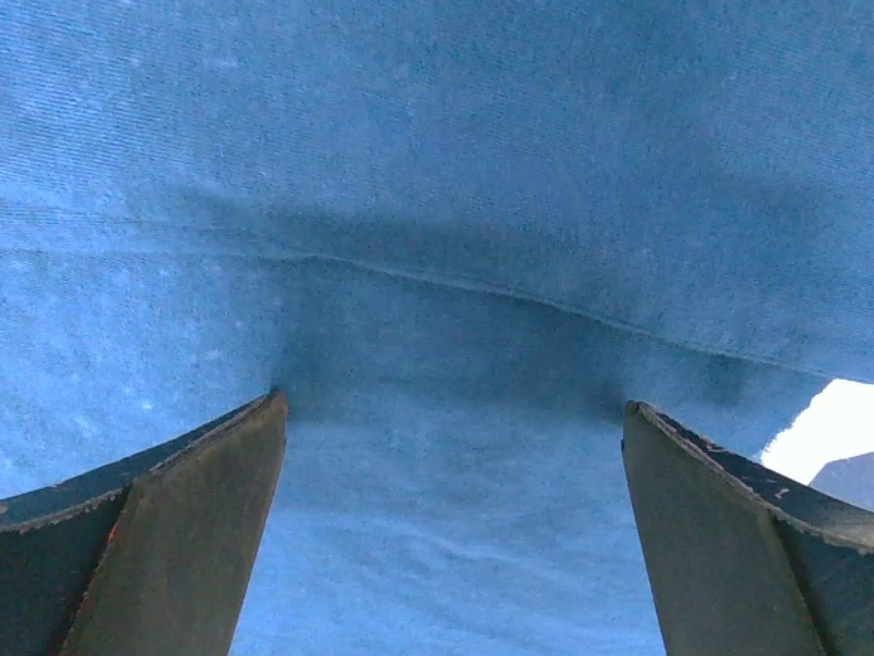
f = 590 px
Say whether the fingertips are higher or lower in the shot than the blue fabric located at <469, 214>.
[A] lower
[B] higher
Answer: A
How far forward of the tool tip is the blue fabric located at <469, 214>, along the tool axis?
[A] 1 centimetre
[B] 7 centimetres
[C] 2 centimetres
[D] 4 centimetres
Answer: C
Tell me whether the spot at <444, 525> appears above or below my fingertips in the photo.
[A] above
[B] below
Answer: B
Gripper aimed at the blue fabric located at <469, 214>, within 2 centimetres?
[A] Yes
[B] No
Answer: B
